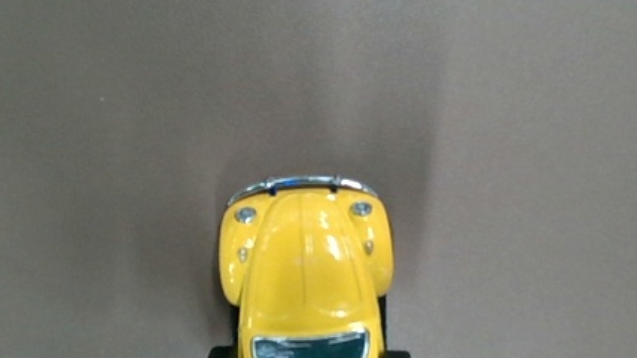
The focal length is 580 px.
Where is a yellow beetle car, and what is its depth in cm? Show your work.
Pixel: (307, 256)
Opposite edges: (238, 351), (383, 351)
Size in pixels = 383 − 238 = 145 px
Physical size ≈ 3.7 cm
Depth = focal length × physical size ÷ size in pixels = 580 × 3.7 ÷ 145 = 14.8 cm
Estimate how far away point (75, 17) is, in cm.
15.2
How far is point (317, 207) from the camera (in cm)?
15.3
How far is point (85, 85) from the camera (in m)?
0.155
